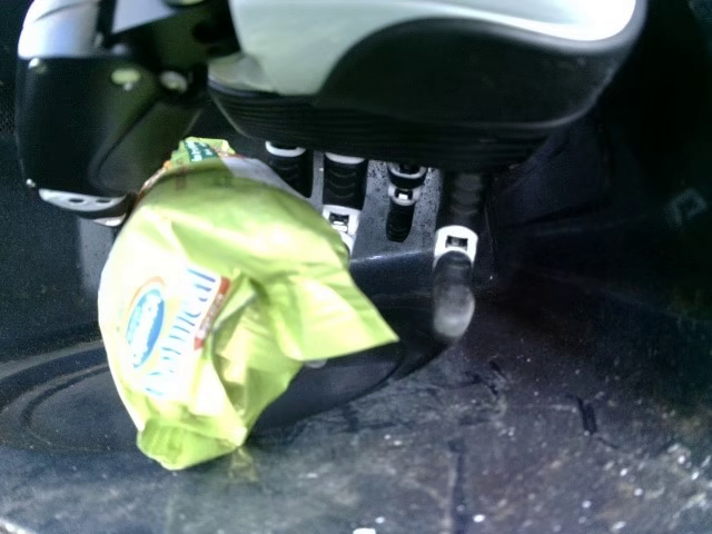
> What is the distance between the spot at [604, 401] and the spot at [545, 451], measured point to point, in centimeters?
Just about 1.8 cm.
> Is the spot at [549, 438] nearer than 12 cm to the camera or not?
yes
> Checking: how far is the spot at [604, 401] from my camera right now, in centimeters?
Approximately 6.2 cm.
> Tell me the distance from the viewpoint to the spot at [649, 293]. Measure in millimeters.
The spot at [649, 293] sits about 68 mm away.
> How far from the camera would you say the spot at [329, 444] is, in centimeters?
Roughly 7.0 cm from the viewpoint.
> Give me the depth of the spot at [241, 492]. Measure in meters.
Roughly 0.055 m from the viewpoint.
